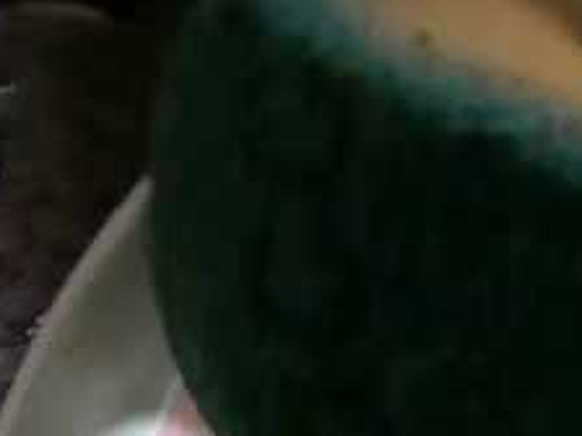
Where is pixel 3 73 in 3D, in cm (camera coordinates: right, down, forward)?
(-2.6, -1.3, 8.0)

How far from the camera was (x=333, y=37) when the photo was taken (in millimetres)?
61

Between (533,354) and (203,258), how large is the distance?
0.082 ft

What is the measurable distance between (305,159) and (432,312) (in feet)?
0.05

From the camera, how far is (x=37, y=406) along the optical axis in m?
0.09

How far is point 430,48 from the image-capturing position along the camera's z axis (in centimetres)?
6.2

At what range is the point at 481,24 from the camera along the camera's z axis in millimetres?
66

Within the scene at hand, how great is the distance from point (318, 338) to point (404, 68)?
0.78 inches

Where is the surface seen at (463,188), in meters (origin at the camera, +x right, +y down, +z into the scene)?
(0.012, -0.002, 0.057)

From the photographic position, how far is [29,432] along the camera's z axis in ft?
0.31

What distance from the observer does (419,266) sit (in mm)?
57

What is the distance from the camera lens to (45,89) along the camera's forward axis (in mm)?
80

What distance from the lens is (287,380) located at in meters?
0.06

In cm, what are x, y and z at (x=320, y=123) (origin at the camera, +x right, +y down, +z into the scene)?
(0.2, -0.7, 5.9)

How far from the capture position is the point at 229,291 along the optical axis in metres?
0.06
